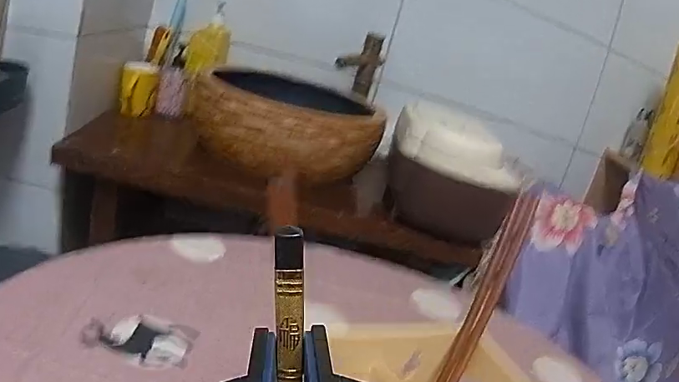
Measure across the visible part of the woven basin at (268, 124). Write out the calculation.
Real size: about 35.3 cm
Opposite edges: (189, 103), (373, 152)
Apparent size = sqrt((373 - 189)^2 + (152 - 103)^2) = 190 px
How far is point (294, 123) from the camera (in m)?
0.837
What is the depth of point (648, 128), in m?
1.137
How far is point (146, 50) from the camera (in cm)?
118.8
